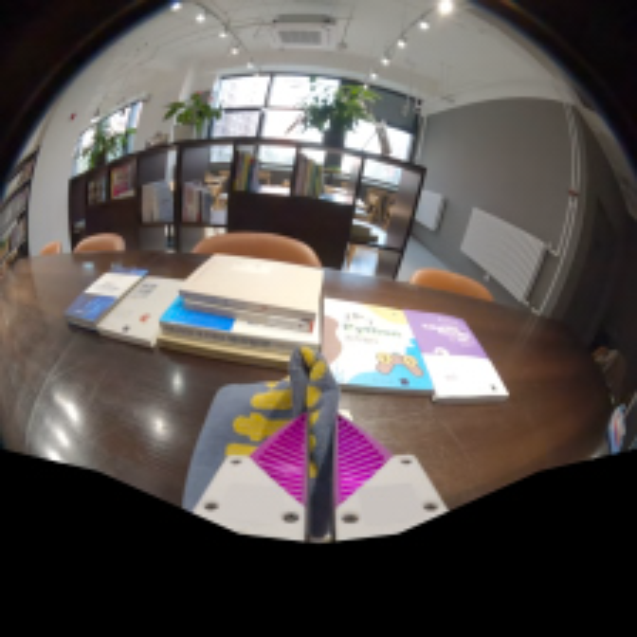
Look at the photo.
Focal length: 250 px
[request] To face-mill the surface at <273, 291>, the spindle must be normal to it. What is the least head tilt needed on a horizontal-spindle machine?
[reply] 88°.
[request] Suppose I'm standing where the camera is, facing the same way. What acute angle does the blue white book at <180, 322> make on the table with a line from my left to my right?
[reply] 2°.
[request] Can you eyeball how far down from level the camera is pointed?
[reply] 34°.
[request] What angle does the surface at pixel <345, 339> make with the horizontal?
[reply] 2°.
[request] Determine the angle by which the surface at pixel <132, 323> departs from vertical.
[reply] 89°.
